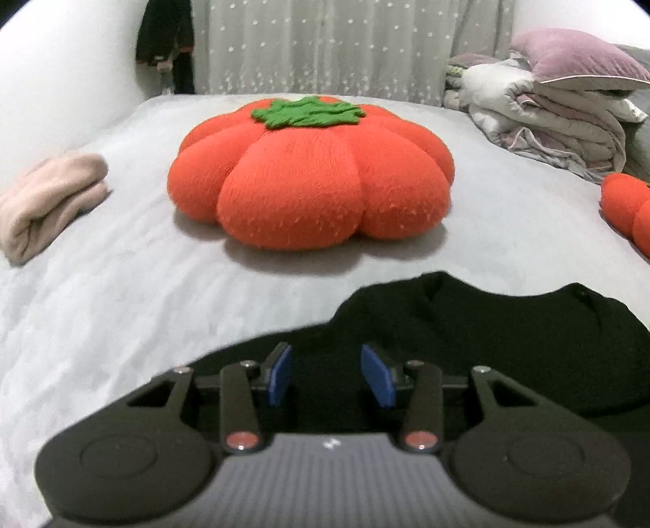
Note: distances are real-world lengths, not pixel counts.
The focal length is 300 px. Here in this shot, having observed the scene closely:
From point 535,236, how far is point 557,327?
19.2 cm

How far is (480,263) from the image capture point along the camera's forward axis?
316mm

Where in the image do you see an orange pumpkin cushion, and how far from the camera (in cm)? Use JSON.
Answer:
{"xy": [313, 179], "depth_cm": 26.3}

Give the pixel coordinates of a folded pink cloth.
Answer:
(49, 199)

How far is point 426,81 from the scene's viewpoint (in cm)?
178.3

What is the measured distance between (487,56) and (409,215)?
2.378 meters

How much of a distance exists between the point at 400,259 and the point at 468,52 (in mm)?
2304

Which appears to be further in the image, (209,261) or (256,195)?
(209,261)

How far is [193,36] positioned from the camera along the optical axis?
1.501 m

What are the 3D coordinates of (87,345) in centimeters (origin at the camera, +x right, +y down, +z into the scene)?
(-21.7, 5.9, 20.1)

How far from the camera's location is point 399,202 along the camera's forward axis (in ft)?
0.914

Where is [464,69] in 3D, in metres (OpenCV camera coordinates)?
(0.883, -1.390, 1.508)

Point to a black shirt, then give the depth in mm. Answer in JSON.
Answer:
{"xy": [508, 345], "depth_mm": 222}

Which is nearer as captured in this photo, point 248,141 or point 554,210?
point 248,141

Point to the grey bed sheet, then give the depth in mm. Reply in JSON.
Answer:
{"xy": [122, 284], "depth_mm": 258}

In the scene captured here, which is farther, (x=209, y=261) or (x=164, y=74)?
(x=164, y=74)

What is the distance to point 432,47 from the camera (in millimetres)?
1598

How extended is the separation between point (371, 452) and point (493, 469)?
2.6 cm

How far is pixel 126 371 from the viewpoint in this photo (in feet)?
0.628

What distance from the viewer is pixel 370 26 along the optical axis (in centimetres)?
153.2

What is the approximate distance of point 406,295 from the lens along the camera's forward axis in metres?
0.252
